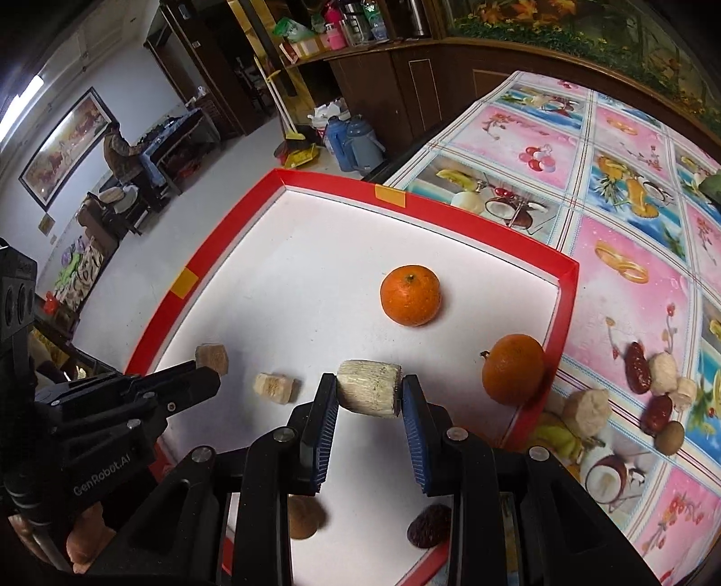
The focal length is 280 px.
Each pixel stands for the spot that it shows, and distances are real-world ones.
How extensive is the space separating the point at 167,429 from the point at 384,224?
0.242 metres

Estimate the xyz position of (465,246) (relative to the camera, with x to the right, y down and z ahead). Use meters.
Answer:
(0.068, -0.044, 0.180)

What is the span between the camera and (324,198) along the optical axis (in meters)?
0.232

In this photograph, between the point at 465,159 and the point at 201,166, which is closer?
the point at 465,159

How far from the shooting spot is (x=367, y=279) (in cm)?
18.4

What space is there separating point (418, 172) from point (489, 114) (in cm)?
16.3

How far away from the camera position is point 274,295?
0.197 m

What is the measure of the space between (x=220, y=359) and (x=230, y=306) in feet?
0.188

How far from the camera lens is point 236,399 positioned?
0.167m

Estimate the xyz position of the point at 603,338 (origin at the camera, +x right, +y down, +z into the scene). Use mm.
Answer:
(152, 19, 130)

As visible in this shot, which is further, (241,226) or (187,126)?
(187,126)

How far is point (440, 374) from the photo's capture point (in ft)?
0.482

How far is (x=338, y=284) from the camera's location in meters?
0.188

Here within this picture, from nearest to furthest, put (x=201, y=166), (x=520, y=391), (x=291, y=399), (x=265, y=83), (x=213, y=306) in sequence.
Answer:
(x=520, y=391) < (x=291, y=399) < (x=213, y=306) < (x=265, y=83) < (x=201, y=166)

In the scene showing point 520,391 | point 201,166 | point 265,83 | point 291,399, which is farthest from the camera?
point 201,166

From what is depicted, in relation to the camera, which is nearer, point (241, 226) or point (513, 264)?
point (513, 264)

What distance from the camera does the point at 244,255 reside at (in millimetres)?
225

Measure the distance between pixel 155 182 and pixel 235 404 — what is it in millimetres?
3564

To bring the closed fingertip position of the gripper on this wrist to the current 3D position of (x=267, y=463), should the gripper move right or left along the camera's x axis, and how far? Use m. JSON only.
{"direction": "left", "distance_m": 0.027}

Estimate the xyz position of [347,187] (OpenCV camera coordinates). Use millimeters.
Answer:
(-16, -97, 206)

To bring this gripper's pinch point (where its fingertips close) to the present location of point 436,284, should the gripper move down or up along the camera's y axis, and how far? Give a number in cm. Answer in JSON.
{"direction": "up", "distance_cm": 5.0}

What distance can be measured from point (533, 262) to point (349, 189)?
0.479ft

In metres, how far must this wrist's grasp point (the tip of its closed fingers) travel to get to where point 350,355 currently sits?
0.038

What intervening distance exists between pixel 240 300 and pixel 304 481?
172mm

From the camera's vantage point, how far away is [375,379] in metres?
0.114

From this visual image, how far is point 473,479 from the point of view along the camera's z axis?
5.6cm

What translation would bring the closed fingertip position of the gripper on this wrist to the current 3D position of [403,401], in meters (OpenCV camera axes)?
(0.014, 0.001, -0.020)
